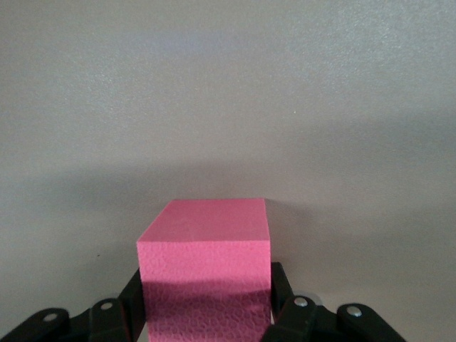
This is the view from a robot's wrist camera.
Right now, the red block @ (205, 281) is 4 centimetres from the gripper tips.
